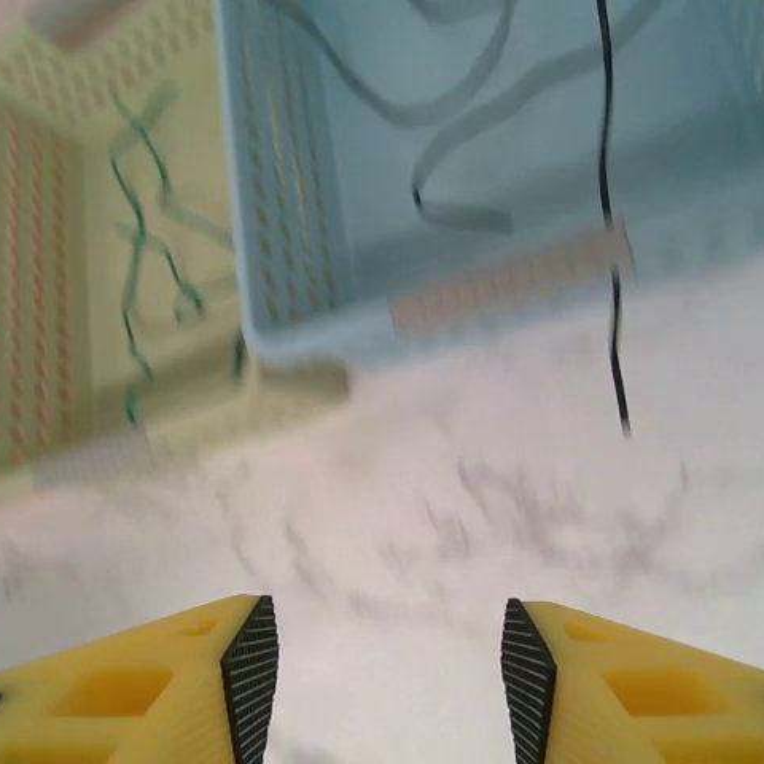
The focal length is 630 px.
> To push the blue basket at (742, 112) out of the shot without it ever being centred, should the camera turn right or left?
left
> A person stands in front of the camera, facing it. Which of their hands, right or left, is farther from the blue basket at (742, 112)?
right
